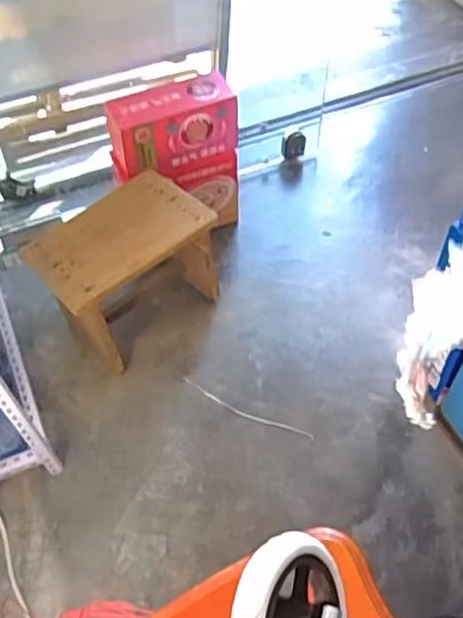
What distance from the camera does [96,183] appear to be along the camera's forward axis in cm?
169.2

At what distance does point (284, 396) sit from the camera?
1.35 metres

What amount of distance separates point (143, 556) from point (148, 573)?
3.3 cm

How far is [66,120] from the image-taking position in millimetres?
2146

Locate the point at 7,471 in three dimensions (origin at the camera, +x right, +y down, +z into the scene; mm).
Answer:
(-418, 303, 1185)

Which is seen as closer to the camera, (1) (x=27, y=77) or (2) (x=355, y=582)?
(2) (x=355, y=582)

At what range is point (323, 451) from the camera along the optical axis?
1.27 m

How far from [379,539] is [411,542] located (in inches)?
2.31

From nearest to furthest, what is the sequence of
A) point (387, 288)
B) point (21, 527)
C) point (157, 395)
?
point (21, 527), point (157, 395), point (387, 288)

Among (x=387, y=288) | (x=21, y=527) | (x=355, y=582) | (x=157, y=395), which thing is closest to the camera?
(x=355, y=582)

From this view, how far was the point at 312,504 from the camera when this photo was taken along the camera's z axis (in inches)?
47.63

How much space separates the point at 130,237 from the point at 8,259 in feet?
1.60

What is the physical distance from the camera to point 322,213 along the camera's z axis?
1.68m

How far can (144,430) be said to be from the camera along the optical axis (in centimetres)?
130.3

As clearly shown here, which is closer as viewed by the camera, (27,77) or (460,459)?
(460,459)

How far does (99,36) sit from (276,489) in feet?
3.57

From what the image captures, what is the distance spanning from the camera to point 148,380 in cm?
135.7

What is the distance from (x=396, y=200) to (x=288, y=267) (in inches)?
14.40

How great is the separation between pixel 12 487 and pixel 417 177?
1266mm

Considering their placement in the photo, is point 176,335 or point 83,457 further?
point 176,335

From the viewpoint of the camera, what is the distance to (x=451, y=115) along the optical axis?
1873 millimetres

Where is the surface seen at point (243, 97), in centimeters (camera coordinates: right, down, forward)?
(3.7, -64.6, 201.5)

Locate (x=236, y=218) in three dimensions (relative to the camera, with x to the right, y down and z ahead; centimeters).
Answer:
(1.2, -22.3, 162.0)
